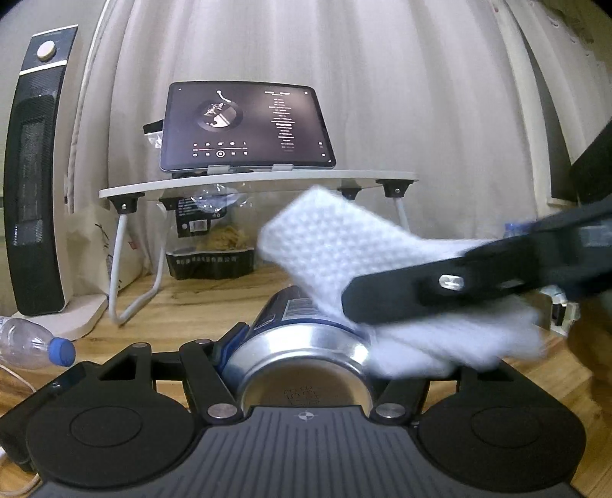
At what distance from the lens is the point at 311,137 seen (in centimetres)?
40.7

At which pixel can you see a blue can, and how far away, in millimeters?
(301, 344), 89 millimeters

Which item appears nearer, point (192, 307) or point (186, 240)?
point (192, 307)

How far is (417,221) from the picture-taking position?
765 mm

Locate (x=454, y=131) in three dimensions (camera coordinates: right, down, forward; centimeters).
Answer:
(45.4, -39.1, 72.6)

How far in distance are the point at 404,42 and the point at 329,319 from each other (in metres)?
0.939

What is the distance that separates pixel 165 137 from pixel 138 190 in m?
0.081

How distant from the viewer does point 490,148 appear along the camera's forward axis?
2.449ft

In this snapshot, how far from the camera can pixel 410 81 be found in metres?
0.686

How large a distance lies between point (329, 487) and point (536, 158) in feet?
4.484

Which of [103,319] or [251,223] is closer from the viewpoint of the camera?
[103,319]

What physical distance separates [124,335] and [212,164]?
0.277 m

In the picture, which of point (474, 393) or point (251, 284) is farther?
point (251, 284)

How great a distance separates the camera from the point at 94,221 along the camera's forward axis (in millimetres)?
473

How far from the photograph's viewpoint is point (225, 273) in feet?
2.243

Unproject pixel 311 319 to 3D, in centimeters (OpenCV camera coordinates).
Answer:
(0.2, 2.1, 10.0)

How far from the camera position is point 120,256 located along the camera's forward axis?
1.117 ft

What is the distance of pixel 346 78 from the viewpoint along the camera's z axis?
2.195ft
